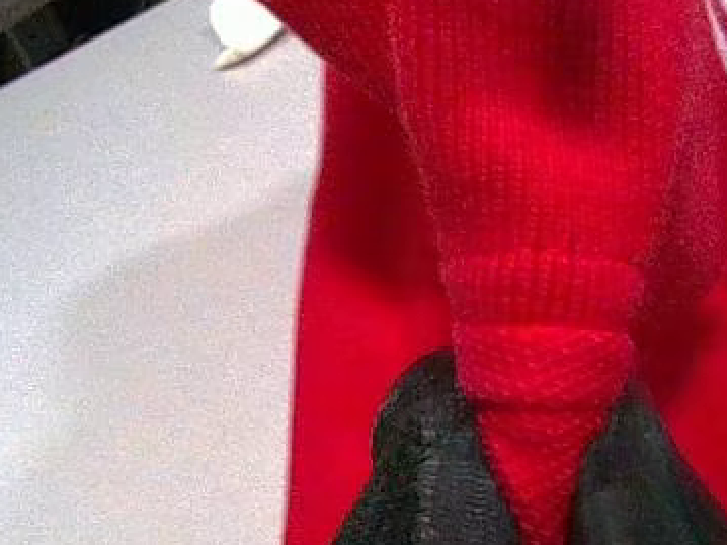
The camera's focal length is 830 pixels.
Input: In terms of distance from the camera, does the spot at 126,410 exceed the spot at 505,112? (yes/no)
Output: Yes.
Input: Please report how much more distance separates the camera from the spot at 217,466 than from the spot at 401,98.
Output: 19.9 cm.
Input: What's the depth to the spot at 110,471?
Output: 29.1 cm.
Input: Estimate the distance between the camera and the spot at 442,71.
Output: 7.1 cm.
